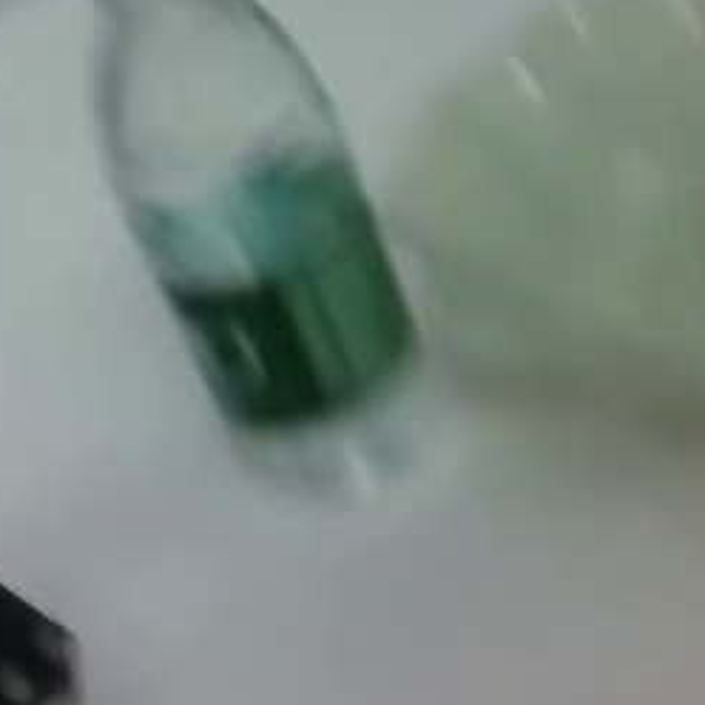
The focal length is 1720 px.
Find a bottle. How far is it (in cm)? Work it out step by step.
Position in the image: (251, 245)
Endpoints: (132, 230), (348, 144)
Apparent span = sqrt((348 - 132)**2 + (230 - 144)**2) = 232 px
Physical span ~ 5.9 cm
Depth = focal length * physical span / apparent span = 1720 * 5.9 / 232 = 43.7 cm
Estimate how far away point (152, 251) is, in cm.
43.7
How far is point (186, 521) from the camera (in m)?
0.469
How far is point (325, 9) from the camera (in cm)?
69.9
